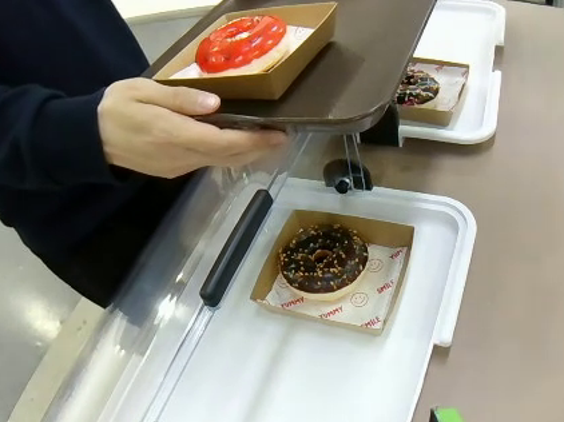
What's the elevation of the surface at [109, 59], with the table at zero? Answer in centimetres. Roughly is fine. Its height is 20 centimetres.
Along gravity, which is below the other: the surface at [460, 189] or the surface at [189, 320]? It's the surface at [460, 189].
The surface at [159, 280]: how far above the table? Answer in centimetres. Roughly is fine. Its height is 17 centimetres.
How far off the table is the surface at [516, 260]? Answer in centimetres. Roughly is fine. Its height is 0 centimetres.
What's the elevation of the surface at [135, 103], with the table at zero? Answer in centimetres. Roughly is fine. It's 26 centimetres up.
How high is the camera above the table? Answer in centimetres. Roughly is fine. The camera is at 43 centimetres.
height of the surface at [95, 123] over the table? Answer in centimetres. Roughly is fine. Its height is 26 centimetres.
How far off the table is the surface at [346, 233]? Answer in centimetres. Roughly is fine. Its height is 3 centimetres.
